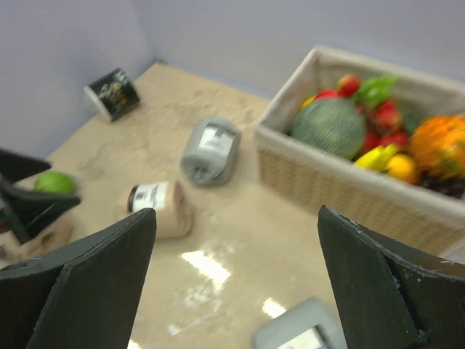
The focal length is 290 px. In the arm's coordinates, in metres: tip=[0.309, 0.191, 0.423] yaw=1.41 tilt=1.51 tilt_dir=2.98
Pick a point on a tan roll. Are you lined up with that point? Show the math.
Tan roll: at (165, 196)
Where the gripper would land, going straight down: (262, 323)
Gap right in the image ≈ -0.160 m
Gap up in the image ≈ 0.201 m
Image right, in the arm's axes = (cos(yaw), sin(yaw)) = (cos(1.41), sin(1.41)) = (0.160, 0.987)
Image up, in the arm's axes = (-sin(yaw), cos(yaw)) = (-0.987, 0.160)
Move = gap right * image right + gap up * image up = -0.160 * (0.160, 0.987) + 0.201 * (-0.987, 0.160) = (-0.224, -0.126) m
Goal = tip + move = (0.309, 0.191) + (-0.224, -0.126) = (0.085, 0.065) m
Length of the move = sqrt((-0.224)^2 + (-0.126)^2) = 0.257 m
Lined up (within 0.02 m)? 0.257 >= 0.02, so no
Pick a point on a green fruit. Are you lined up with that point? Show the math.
Green fruit: at (330, 125)
Where the gripper would land, going straight down: (262, 323)
Gap right in the image ≈ 0.122 m
Gap up in the image ≈ 0.251 m
Image right, in the arm's axes = (cos(yaw), sin(yaw)) = (cos(1.41), sin(1.41)) = (0.160, 0.987)
Image up, in the arm's axes = (-sin(yaw), cos(yaw)) = (-0.987, 0.160)
Move = gap right * image right + gap up * image up = 0.122 * (0.160, 0.987) + 0.251 * (-0.987, 0.160) = (-0.228, 0.161) m
Goal = tip + move = (0.309, 0.191) + (-0.228, 0.161) = (0.081, 0.352) m
Length of the move = sqrt((-0.228)^2 + 0.161^2) = 0.279 m
Lined up (within 0.02 m)? 0.279 >= 0.02, so no
